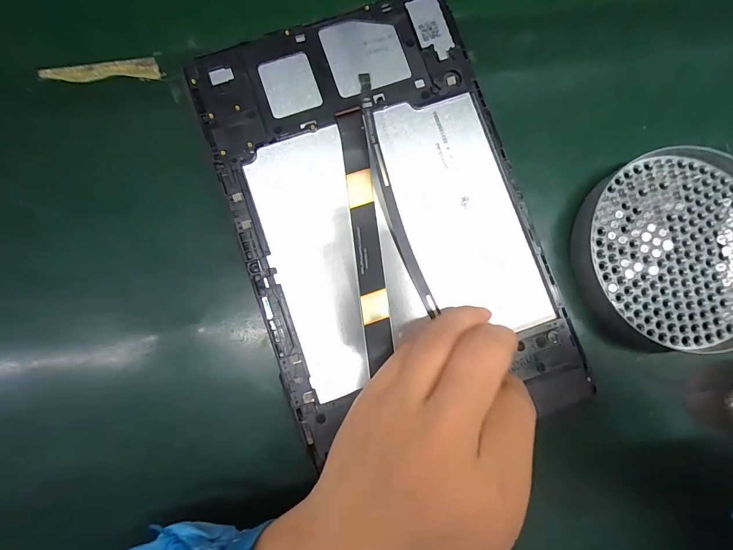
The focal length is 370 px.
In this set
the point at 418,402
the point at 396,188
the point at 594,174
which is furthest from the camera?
the point at 594,174

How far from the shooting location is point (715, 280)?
0.694 ft

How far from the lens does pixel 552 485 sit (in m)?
0.232

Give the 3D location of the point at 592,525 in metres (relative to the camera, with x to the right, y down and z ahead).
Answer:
(0.133, 0.147, 0.219)

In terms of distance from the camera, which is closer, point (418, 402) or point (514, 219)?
point (418, 402)

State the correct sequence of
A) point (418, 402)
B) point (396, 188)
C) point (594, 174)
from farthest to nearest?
1. point (594, 174)
2. point (396, 188)
3. point (418, 402)

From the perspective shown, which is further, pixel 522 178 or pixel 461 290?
pixel 522 178

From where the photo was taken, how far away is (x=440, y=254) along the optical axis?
0.197 meters

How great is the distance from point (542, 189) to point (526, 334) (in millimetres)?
97

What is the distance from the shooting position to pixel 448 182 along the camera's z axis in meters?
0.199

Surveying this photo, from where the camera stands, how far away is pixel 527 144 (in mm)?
235

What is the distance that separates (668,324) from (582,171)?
0.102 metres

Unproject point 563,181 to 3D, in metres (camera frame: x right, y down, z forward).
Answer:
(0.123, -0.058, 0.231)

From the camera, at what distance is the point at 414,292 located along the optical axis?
0.193 m

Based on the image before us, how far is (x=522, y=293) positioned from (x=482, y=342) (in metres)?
0.065

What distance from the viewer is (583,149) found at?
0.762 ft

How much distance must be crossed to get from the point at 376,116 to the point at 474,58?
8.6cm

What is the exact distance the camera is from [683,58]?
0.780 feet

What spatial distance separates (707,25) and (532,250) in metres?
0.205

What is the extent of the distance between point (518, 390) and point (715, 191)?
0.185 meters

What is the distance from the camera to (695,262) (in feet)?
0.699

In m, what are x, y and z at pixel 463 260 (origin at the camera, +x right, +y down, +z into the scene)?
(0.052, -0.008, 0.198)

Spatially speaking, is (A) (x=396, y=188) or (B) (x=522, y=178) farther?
(B) (x=522, y=178)
